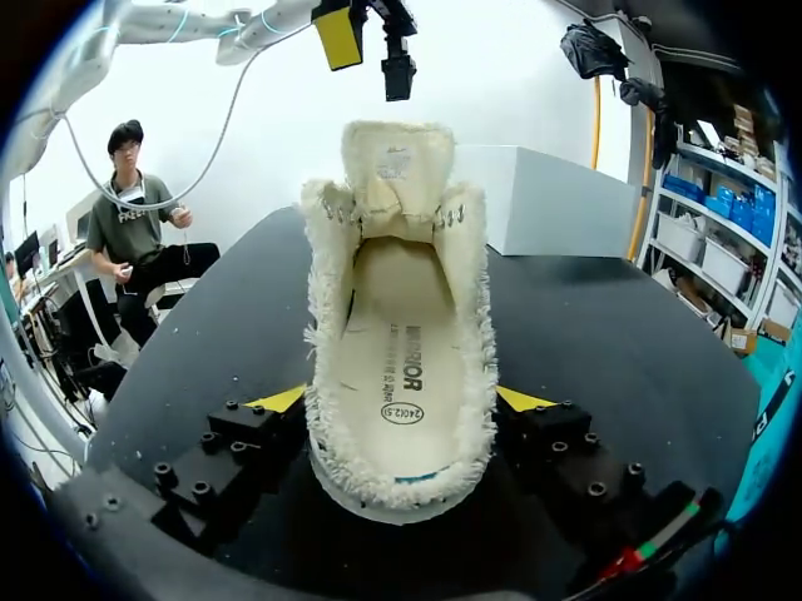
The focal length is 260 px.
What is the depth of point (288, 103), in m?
1.015
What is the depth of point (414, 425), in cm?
9.8
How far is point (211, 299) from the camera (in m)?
0.211
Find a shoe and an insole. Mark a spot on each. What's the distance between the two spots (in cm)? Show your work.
Shoe: pixel (402, 391), depth ≈ 11.4 cm
Insole: pixel (399, 363), depth ≈ 12.8 cm
Difference in the image plane ≈ 1.0 cm
Depth difference = 12.8 − 11.4 = 1.4 cm
Distance = √(difference in the image plane² + depth difference²) = √(1.0² + 1.4²) = 1.7 cm
